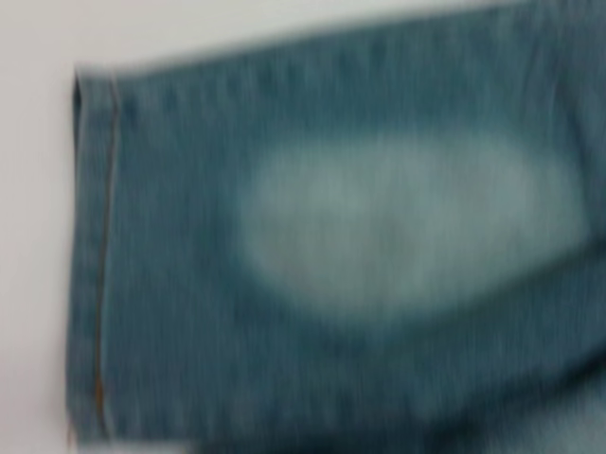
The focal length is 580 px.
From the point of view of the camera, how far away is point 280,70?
354mm

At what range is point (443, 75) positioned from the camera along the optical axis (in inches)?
14.23

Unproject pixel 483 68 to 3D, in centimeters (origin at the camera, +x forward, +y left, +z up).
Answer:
(36.5, -11.7, 10.1)

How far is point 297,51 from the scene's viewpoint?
0.359 meters

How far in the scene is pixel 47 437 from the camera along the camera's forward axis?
0.885ft

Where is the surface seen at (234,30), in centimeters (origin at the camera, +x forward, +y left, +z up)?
(36.3, 3.9, 12.5)

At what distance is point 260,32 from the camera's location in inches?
14.31

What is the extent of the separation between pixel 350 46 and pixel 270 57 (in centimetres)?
5.1

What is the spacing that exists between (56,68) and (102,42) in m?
0.032

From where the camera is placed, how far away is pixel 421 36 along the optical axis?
0.370m

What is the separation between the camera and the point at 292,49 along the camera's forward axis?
1.180 ft

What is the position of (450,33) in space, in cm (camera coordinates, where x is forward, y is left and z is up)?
(37.3, -9.8, 12.6)

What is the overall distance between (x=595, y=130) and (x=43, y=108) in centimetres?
32.3

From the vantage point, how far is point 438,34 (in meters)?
0.372

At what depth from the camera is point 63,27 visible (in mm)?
357
